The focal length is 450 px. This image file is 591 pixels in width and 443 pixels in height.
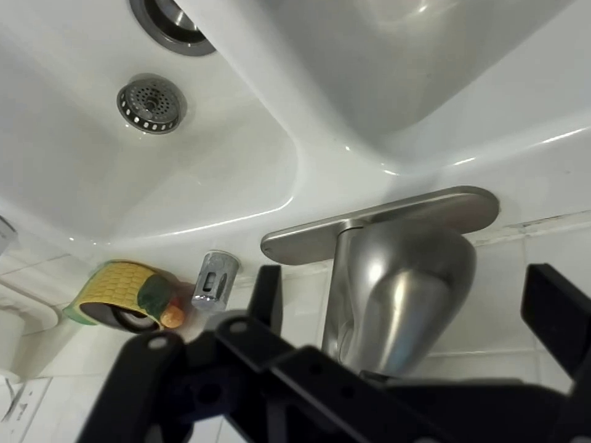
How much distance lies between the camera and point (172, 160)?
64.3cm

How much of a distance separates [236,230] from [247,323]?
0.394 metres

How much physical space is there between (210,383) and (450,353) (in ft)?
1.083

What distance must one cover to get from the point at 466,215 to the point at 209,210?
287 mm

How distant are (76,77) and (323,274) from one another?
422 mm

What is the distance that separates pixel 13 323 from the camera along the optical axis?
2.728 ft

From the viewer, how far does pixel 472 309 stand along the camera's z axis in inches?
15.97

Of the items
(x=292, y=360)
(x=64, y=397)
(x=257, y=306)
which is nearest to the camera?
(x=292, y=360)

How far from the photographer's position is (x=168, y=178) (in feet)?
2.047

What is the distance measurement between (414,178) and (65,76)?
19.47 inches

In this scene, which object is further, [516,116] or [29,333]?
[29,333]

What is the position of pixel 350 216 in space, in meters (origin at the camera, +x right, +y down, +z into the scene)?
(0.054, -0.004, 0.437)

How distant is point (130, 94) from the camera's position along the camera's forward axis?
62.0 centimetres

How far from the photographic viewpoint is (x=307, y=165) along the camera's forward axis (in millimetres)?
424

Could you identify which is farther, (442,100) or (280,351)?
(442,100)

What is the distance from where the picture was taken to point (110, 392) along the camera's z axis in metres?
0.093

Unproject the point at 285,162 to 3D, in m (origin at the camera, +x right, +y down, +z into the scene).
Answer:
(-0.010, -0.064, 0.487)

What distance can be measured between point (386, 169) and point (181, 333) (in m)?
0.386

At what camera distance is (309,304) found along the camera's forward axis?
526mm

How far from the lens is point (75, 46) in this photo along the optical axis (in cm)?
59.3

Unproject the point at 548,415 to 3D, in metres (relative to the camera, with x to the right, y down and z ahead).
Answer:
(0.048, 0.037, 0.084)

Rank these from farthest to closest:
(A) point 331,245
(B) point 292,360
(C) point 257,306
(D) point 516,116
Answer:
1. (A) point 331,245
2. (D) point 516,116
3. (C) point 257,306
4. (B) point 292,360

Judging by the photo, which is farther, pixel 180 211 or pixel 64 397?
pixel 64 397
